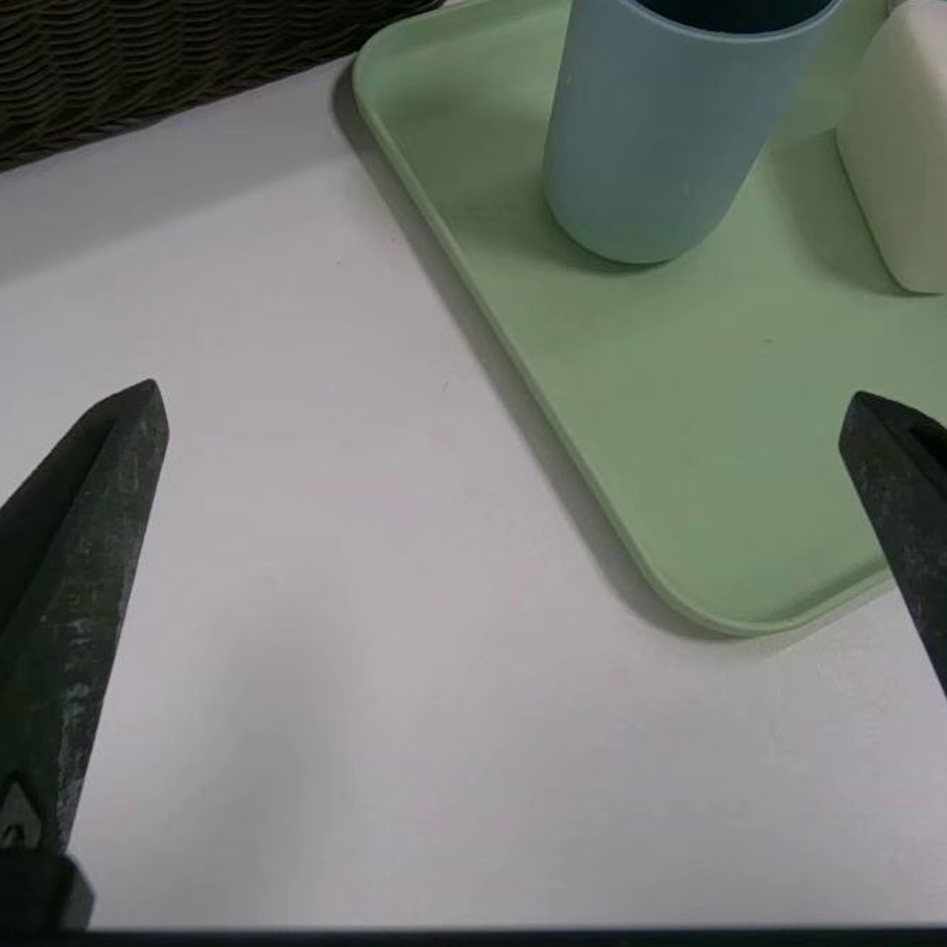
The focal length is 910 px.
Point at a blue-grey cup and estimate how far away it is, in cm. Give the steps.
Pixel: (704, 2)
Opposite edges: (561, 65), (783, 106)
Size in pixels = sqrt((783 - 561)^2 + (106 - 65)^2) = 226 px
Physical size ≈ 6.5 cm
Distance from the camera = focal length * physical size / size in pixels = 910 * 6.5 / 226 = 26.2 cm
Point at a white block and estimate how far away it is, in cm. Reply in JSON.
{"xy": [943, 153], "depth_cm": 28.7}
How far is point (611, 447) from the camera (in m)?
0.290
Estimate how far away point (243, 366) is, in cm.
30.1
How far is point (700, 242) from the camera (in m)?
0.329
